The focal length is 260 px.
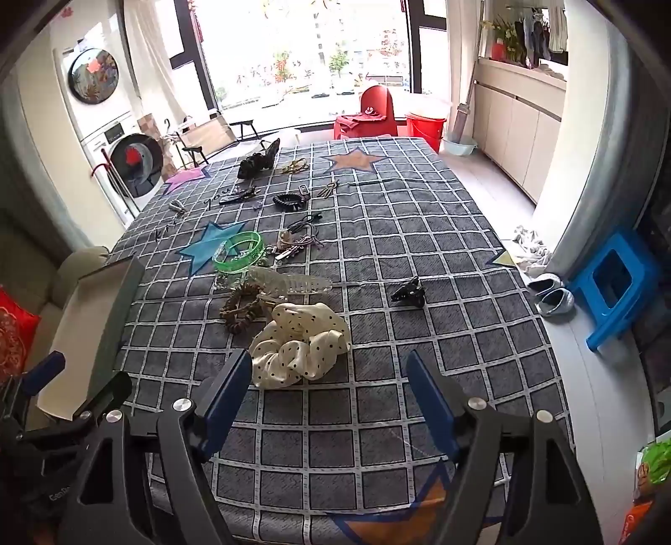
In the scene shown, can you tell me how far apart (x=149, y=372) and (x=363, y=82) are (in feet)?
7.568

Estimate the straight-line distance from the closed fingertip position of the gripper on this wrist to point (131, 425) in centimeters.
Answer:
9.9

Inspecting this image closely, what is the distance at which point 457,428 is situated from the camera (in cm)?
6.6

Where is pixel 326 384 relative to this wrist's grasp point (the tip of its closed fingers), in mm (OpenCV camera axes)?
(-3, 53, 96)

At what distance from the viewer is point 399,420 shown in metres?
0.195

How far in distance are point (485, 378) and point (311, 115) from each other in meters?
2.295

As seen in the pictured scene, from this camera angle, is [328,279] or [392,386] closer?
[392,386]

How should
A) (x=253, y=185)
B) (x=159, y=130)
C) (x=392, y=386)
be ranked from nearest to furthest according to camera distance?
(x=392, y=386), (x=253, y=185), (x=159, y=130)

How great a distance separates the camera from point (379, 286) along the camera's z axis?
0.287m

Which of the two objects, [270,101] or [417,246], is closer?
[417,246]

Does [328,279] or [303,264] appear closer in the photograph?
[328,279]

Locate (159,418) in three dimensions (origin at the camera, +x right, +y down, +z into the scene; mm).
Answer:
(-56, 44, 64)

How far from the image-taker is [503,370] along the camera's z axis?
0.200 m

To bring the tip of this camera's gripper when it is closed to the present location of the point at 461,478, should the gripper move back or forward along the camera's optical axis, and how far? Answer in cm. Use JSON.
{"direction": "back", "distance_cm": 8.4}

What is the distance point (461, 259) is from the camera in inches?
11.75

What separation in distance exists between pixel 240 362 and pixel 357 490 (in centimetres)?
15.6

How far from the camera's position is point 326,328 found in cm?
22.1

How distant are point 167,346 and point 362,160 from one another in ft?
1.637

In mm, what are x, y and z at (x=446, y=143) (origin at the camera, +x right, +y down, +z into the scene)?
(921, -1120, 1635)

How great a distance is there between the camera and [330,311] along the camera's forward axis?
227mm

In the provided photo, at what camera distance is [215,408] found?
0.075m

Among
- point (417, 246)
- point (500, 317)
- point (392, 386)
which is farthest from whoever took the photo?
point (417, 246)

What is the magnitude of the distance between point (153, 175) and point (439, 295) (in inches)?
82.86

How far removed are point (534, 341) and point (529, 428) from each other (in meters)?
0.214

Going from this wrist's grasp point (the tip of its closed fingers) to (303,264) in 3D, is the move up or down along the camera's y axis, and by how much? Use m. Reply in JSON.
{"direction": "up", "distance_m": 0.065}

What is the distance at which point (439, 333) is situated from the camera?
0.241 m

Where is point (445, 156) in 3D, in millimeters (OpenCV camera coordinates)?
(902, -1008, 1663)
